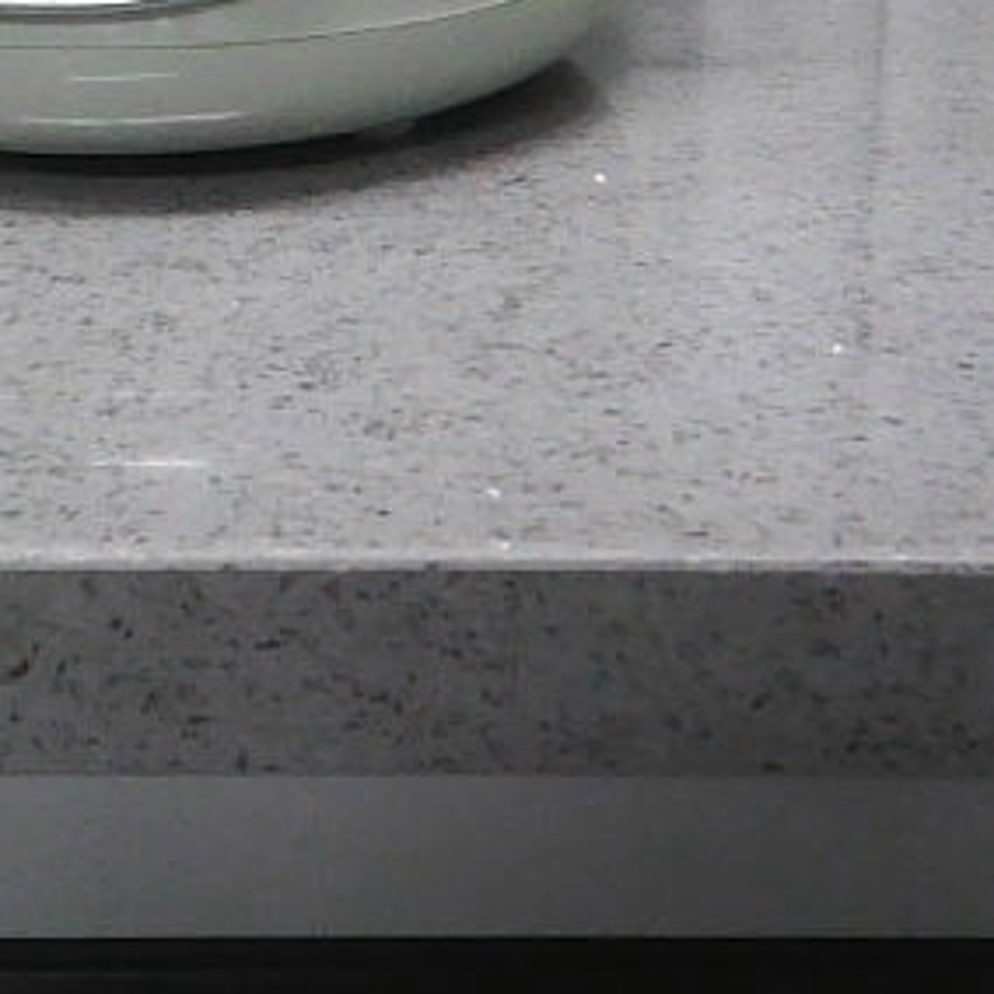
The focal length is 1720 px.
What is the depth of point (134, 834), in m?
0.294
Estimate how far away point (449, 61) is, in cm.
38.1
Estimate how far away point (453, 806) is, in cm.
29.1
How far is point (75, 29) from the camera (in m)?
0.348
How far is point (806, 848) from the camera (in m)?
0.295
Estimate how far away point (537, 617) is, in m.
0.254
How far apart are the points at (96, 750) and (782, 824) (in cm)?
11.5
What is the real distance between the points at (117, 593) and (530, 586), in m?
0.060
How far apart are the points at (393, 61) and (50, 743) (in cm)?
16.7
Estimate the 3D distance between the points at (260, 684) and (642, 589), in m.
0.059
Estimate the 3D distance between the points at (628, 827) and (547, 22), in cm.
18.8
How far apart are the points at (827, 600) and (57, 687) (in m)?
0.116
